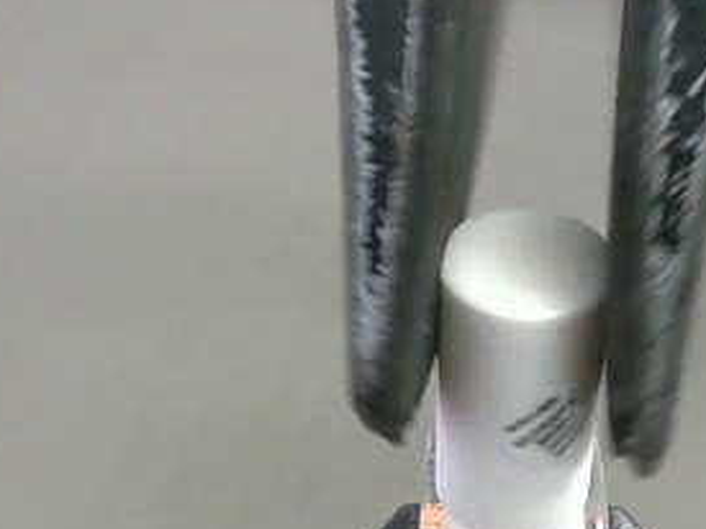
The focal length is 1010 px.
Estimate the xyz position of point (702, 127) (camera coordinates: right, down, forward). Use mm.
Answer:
(25, -10, 72)

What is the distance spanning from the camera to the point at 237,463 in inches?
19.59

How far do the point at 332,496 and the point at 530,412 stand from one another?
404mm

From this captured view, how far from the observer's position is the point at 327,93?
0.69m

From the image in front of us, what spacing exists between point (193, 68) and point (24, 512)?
0.34 meters

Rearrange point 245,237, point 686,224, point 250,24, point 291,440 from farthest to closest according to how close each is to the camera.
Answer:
point 250,24 → point 245,237 → point 291,440 → point 686,224

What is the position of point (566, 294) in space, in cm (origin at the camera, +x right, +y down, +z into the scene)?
(1.8, 0.2, 8.2)

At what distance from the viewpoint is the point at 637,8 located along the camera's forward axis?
0.07 meters

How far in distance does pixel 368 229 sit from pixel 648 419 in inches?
1.12

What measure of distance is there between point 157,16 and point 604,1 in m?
0.32

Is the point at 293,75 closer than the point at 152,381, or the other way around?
the point at 152,381

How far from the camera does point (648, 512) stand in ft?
1.48

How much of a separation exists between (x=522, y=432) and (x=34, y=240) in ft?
1.86

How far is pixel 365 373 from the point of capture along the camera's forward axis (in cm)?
8.7

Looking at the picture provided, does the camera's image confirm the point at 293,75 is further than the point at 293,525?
Yes

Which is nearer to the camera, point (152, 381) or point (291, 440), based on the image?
point (291, 440)

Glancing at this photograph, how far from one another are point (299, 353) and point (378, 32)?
0.47 metres

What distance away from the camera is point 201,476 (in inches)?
19.49

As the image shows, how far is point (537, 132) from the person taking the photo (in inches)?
25.45

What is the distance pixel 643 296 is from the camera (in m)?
0.08

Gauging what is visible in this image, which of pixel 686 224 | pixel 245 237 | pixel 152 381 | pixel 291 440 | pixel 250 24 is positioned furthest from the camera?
pixel 250 24

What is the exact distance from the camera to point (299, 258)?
1.932ft

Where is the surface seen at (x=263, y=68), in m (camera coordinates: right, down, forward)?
(-0.057, -0.129, 0.711)
